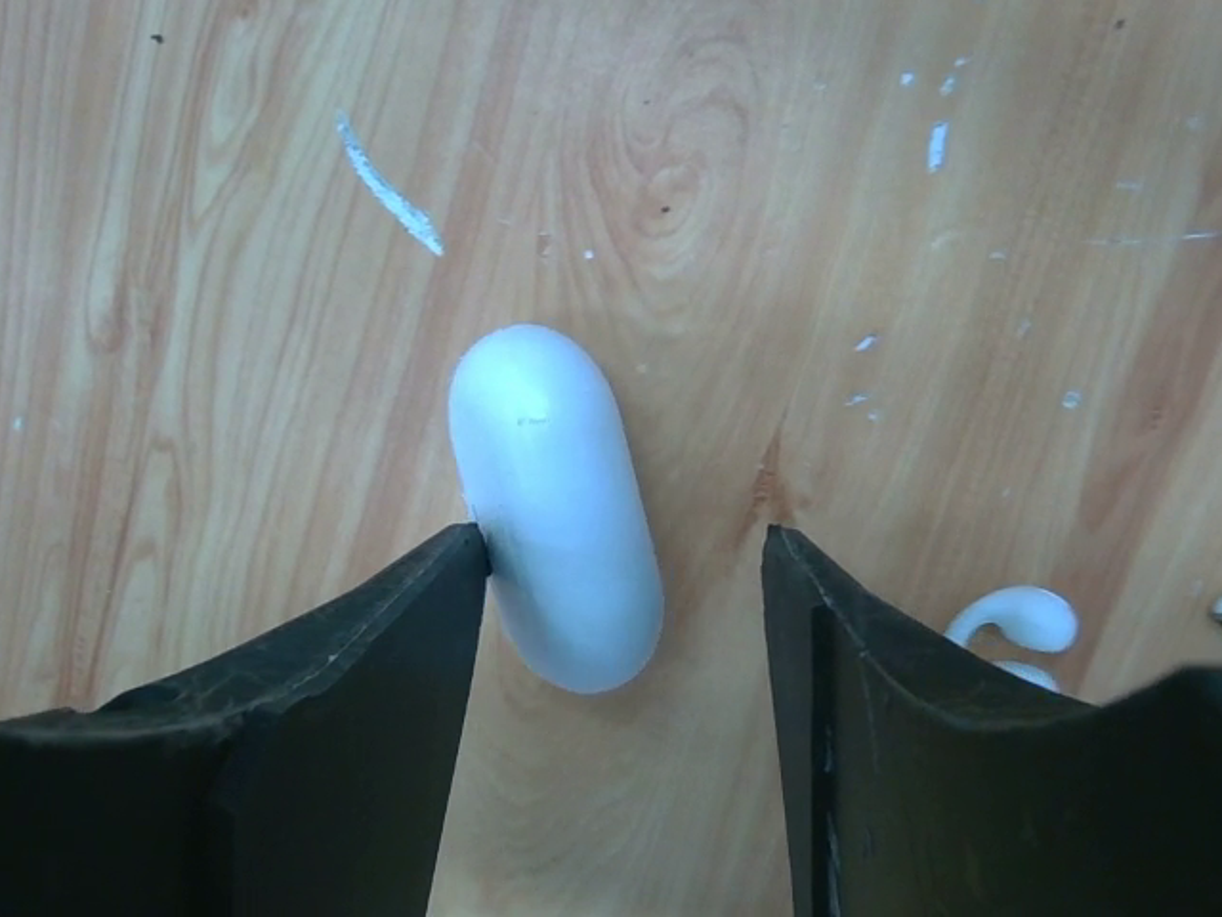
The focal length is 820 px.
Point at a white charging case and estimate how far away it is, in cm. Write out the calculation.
Position in the image: (552, 507)
Edge pixels: (508, 328), (603, 692)
Size in pixels = sqrt((603 - 508)**2 + (692 - 328)**2) = 376 px
Physical size ~ 6.8 cm
Distance = focal length * physical size / size in pixels = 820 * 6.8 / 376 = 14.8 cm
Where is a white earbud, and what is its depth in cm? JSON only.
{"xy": [1014, 621], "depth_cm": 15.5}
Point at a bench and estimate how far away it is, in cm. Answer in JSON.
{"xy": [132, 230], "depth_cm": 17.1}
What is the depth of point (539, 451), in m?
0.138
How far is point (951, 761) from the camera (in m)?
0.053
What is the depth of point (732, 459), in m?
0.165
